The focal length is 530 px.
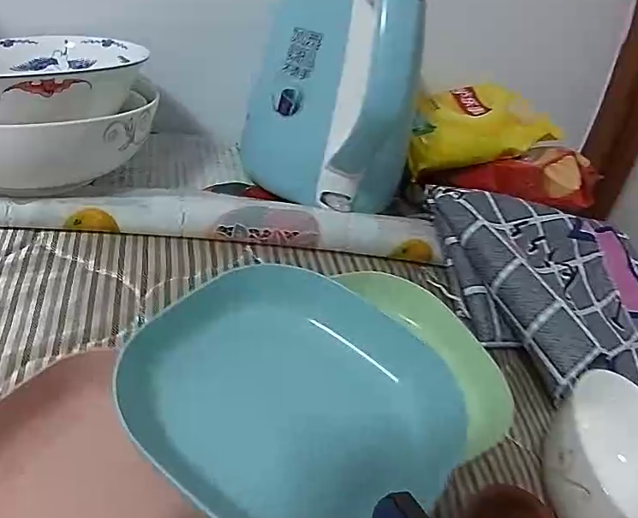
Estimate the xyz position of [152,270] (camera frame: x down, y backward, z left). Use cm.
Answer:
(0.6, -33.0, 10.8)

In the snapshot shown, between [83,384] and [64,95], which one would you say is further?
[64,95]

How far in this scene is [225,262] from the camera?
14.15 inches

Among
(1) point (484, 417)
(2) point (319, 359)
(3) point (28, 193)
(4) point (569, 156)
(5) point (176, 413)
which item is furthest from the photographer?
(4) point (569, 156)

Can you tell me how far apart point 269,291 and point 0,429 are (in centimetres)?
14.5

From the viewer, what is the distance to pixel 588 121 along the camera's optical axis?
2.131ft

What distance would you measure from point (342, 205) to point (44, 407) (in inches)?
10.42

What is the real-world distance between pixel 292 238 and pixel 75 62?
0.255 meters

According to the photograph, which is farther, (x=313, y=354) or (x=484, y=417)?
(x=484, y=417)

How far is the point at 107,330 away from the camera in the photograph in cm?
27.8

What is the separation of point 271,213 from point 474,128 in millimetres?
245

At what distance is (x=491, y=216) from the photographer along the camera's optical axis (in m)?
0.412

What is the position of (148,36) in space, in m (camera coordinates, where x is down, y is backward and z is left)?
(-0.217, -0.453, 0.146)

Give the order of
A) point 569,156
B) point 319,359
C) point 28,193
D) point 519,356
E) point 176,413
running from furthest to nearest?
point 569,156 > point 519,356 > point 28,193 > point 319,359 > point 176,413

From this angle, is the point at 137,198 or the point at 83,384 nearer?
the point at 83,384

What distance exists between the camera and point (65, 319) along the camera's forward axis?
10.80 inches

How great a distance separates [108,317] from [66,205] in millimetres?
94

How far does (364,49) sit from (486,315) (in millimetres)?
201

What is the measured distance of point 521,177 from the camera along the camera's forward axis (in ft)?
1.577

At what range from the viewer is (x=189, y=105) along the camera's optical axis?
19.89 inches

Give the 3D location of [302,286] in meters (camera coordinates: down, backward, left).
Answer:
(0.014, -0.267, 0.008)

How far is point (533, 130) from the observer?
0.491 meters

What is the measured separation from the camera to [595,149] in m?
0.651
